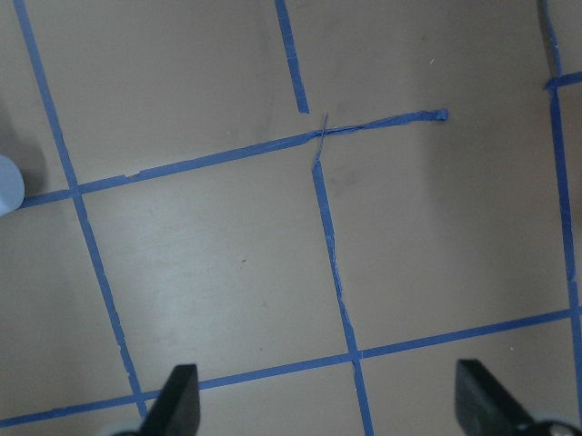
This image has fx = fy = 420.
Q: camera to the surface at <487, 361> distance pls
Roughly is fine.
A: 46 centimeters
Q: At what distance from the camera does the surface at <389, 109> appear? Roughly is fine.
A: 41 centimeters
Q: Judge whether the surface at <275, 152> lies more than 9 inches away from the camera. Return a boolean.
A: true
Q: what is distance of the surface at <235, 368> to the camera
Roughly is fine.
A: 47 centimeters
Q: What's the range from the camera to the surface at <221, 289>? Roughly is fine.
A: 45 centimeters
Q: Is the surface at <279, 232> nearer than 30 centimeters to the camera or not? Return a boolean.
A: false
